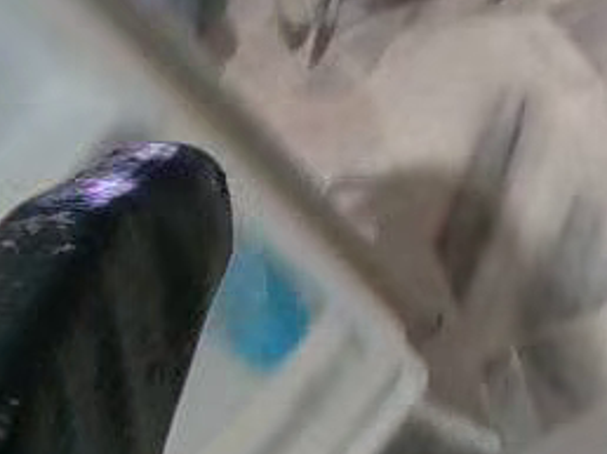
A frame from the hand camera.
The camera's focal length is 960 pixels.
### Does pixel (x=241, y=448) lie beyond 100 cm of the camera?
no

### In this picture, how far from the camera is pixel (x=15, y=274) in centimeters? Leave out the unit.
7.3

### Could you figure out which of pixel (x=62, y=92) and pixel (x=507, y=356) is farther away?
pixel (x=507, y=356)

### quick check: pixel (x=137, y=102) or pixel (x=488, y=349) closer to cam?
pixel (x=137, y=102)

